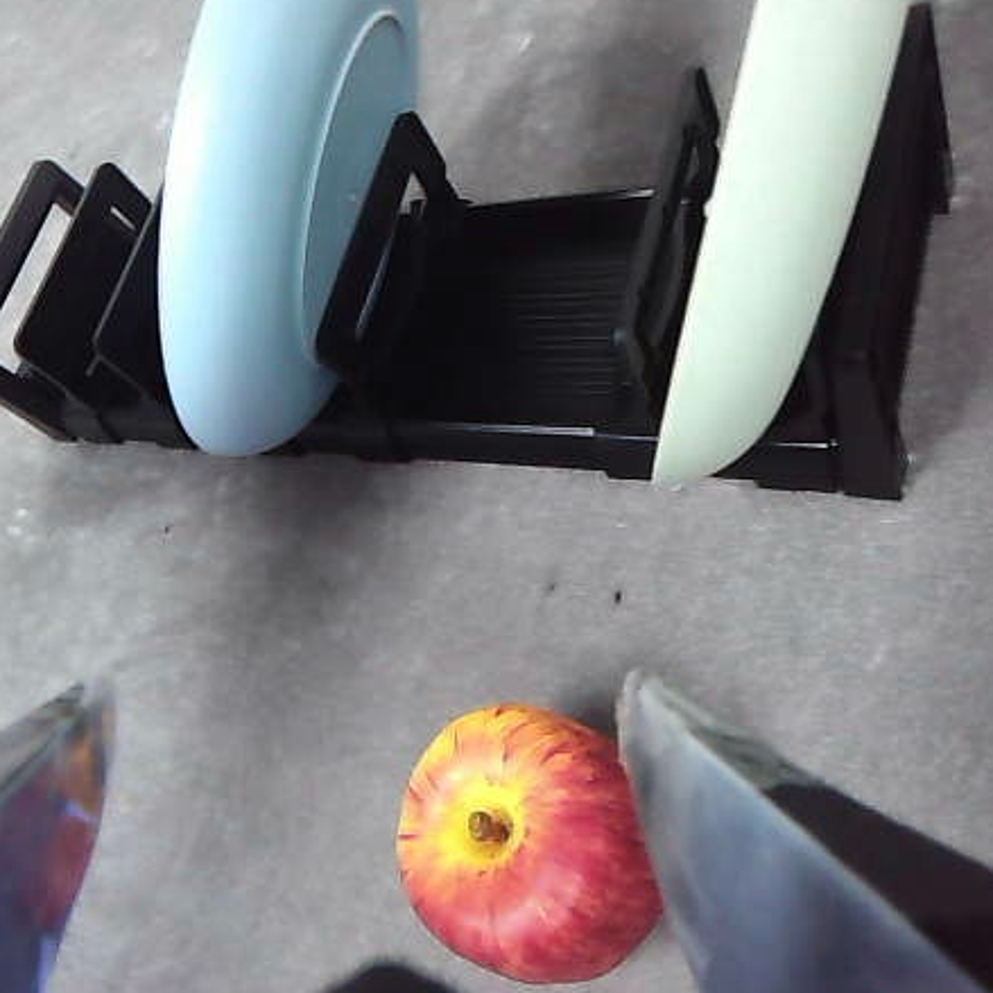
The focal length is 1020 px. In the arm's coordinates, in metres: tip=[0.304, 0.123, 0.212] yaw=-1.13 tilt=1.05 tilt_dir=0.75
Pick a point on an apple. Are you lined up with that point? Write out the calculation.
Apple: pixel (530, 844)
Spot straight below the gripper: (703, 967)
Gap right in the image ≈ -0.025 m
Gap up in the image ≈ 0.020 m
Image right, in the arm's axes = (cos(yaw), sin(yaw)) = (cos(-1.13), sin(-1.13)) = (0.427, -0.904)
Image up, in the arm's axes = (-sin(yaw), cos(yaw)) = (0.904, 0.427)
Move = gap right × image right + gap up × image up = -0.025 × (0.427, -0.904) + 0.020 × (0.904, 0.427) = (0.007, 0.031) m
Goal = tip + move = (0.304, 0.123) + (0.007, 0.031) = (0.311, 0.154) m
Length of the move = √(0.007² + 0.031²) = 0.032 m
Lined up (within 0.02 m)? 0.032 ≥ 0.02, so no
